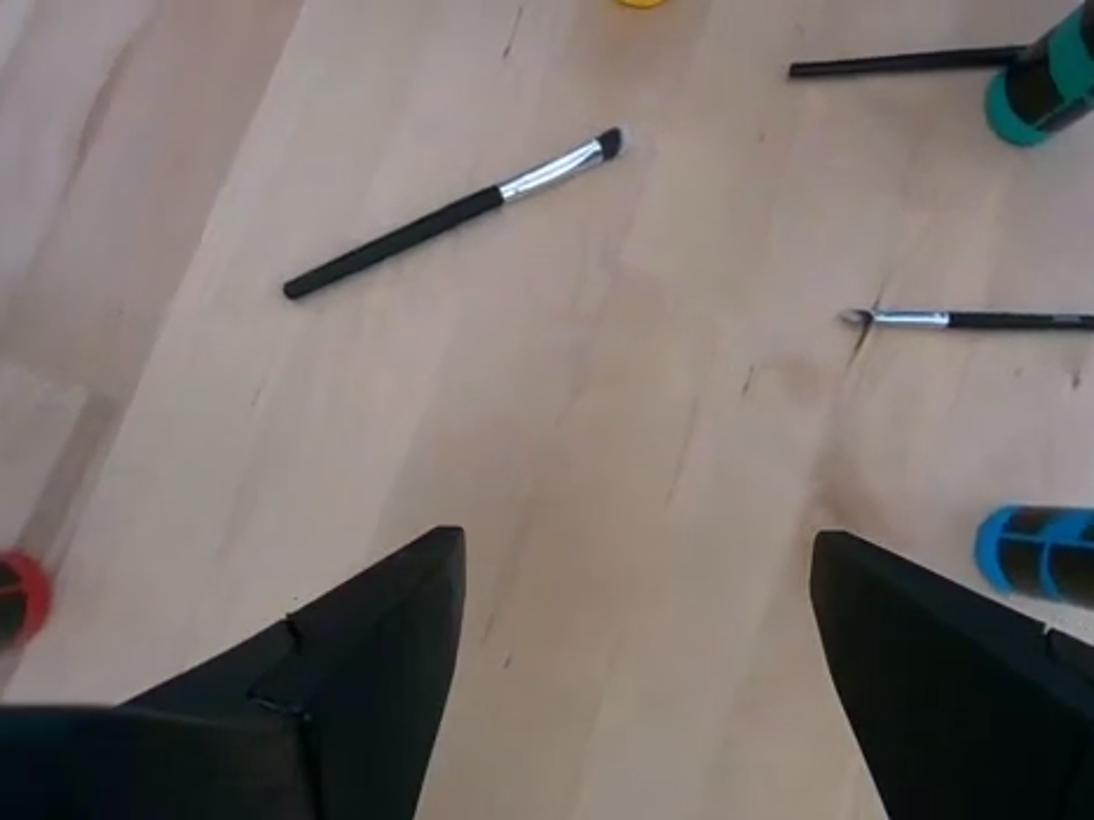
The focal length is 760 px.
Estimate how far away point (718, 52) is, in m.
0.29
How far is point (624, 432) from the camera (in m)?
0.28
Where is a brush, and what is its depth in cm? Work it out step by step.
Position in the image: (598, 151)
Endpoints: (285, 296), (625, 137)
Size in the image = sqrt((625 - 285)**2 + (296 - 137)**2) = 375 px
Actual size ~ 13.4 cm
Distance from the camera = focal length * actual size / size in the image = 760 * 13.4 / 375 = 27.2 cm
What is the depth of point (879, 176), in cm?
29.4
